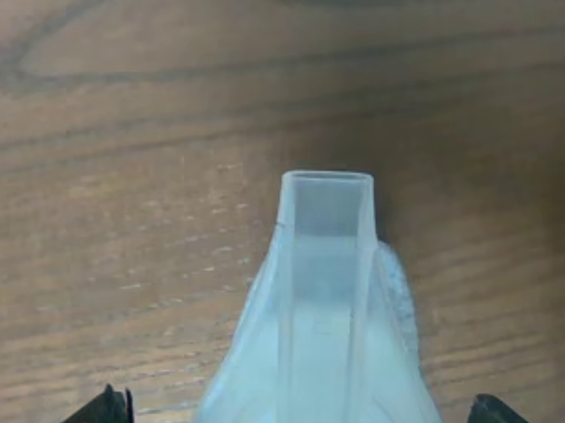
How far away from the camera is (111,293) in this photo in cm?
24.9

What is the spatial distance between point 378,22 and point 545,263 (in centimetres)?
12.4

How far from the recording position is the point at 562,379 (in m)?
0.231

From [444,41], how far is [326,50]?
51mm

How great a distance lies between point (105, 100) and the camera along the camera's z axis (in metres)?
0.263

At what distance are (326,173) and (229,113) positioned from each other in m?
0.050

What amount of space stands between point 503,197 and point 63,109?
19.2cm

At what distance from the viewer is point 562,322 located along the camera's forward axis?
235 millimetres

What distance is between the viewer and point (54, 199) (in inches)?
10.13

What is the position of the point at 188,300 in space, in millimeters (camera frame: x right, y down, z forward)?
(-39, 37, 247)

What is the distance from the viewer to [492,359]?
23.4cm

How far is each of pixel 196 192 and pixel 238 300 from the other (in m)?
0.049

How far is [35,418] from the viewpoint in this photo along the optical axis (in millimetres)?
243

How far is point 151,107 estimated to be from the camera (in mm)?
261

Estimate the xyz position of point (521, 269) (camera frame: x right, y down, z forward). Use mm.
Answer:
(97, 24, 239)

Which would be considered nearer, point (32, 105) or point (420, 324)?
point (420, 324)

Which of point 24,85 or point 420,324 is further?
point 24,85

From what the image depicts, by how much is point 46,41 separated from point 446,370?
0.730 ft

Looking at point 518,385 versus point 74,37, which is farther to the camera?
point 74,37

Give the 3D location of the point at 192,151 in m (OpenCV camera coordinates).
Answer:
(-0.038, -0.025, 0.257)

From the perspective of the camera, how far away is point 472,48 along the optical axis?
0.838 feet
